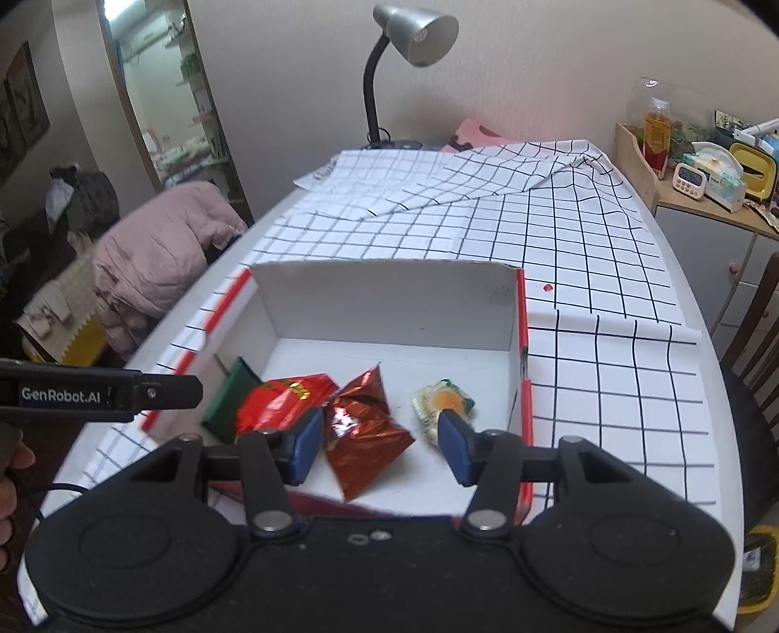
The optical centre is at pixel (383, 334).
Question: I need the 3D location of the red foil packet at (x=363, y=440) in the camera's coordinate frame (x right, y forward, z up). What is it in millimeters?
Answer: (-14, 264, -83)

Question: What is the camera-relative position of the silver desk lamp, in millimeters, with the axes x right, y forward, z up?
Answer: (76, 507, 546)

